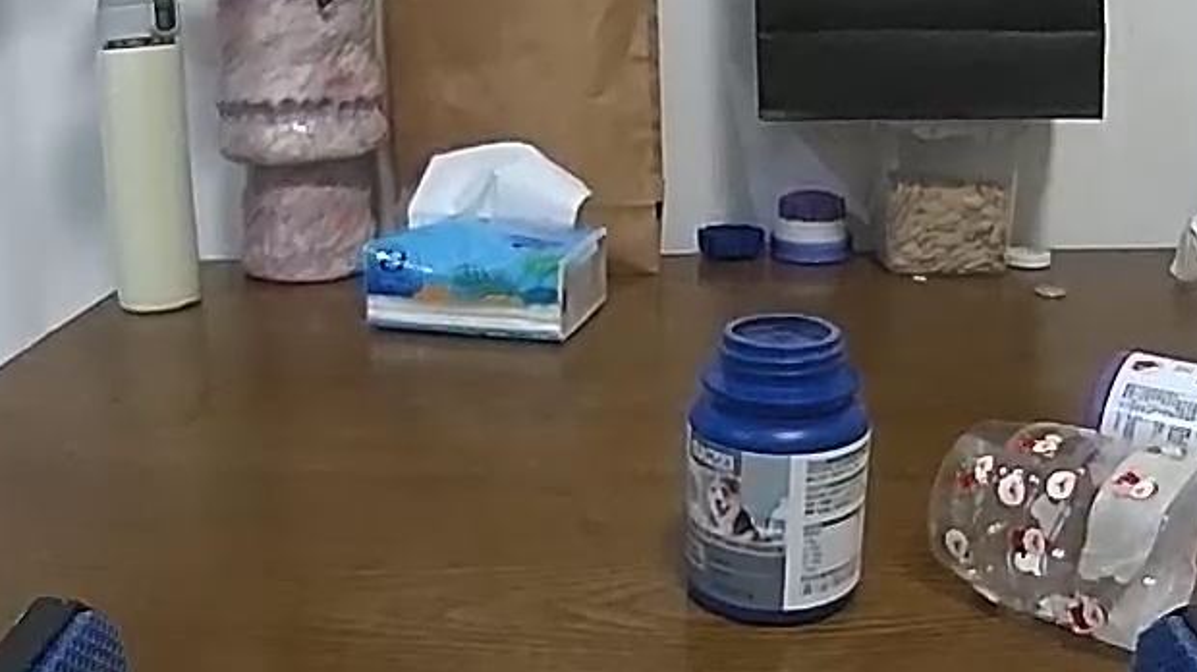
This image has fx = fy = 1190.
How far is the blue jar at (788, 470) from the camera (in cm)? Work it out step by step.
Actual size ≈ 6.2 cm
Endpoints: (684, 470), (867, 470)
Apparent size = 867 - 684 = 183 px
Distance = focal length × actual size / apparent size = 1190 × 6.2 / 183 = 40.3 cm
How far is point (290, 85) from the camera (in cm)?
83.0
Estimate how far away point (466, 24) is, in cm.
88.5
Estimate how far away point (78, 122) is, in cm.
95.8
